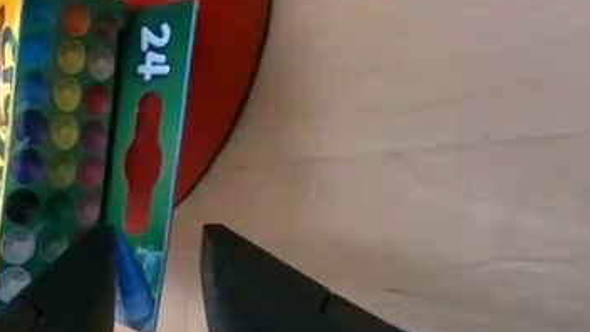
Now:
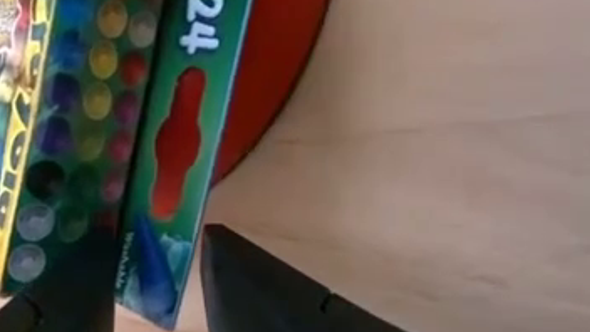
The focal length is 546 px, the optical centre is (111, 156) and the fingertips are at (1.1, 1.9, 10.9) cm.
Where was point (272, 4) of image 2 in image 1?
[211, 32]
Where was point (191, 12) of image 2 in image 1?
[144, 43]
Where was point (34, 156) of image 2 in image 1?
[11, 186]
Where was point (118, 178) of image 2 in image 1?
[92, 200]
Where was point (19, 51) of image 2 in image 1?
out of view
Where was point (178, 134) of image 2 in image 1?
[143, 156]
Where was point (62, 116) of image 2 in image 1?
[33, 148]
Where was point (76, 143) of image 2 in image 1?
[49, 171]
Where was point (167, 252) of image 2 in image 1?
[142, 263]
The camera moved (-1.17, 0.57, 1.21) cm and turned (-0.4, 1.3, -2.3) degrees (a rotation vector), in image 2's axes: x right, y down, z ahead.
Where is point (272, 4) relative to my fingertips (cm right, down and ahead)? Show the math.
Same point in image 1: (211, 32)
Lens distortion: small
With the camera's turn undone = (211, 32) rotated by (0.4, -1.3, 2.3) degrees = (203, 32)
Parallax in x = 203 - 272 = -69 px
Pixels from centre = 203 - 111 = 92 px
Depth = (focal length * move right - pixels from centre * move ahead) / parallax = (546 * (-1.17) - 92 * 1.21) / (-69) = (-638.82 - 111.32) / (-69) = -750.14 / (-69) = 10.9 cm
Right of the camera = (x - centre x) * depth / focal length = (272 - 111) * 10.9 / 546 = 3.2 cm
Down from the camera = (y - centre y) * depth / focal length = (4 - 156) * 10.9 / 546 = -3.0 cm
From the fingertips = (right, down, depth) - fingertips = (3.2, -3.0, 10.9) - (1.1, 1.9, 10.9) = (2.1, -4.9, 0.0) cm
Between the fingers? no
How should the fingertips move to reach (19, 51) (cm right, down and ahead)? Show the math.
Same point in image 1: out of view, so can't triangulate
Depth by eye ~ 11.3 cm
Right of the camera = (x - centre x) * depth / focal length = (19 - 111) * 11.3 / 546 = -1.9 cm
Down from the camera = (y - centre y) * depth / focal length = (51 - 156) * 11.3 / 546 = -2.2 cm
From the fingertips = (right, down, depth) - fingertips = (-1.9, -2.2, 11.3) - (1.1, 1.9, 10.9) = (-3.0, -4.1, 0.4) cm
Between the fingers? no
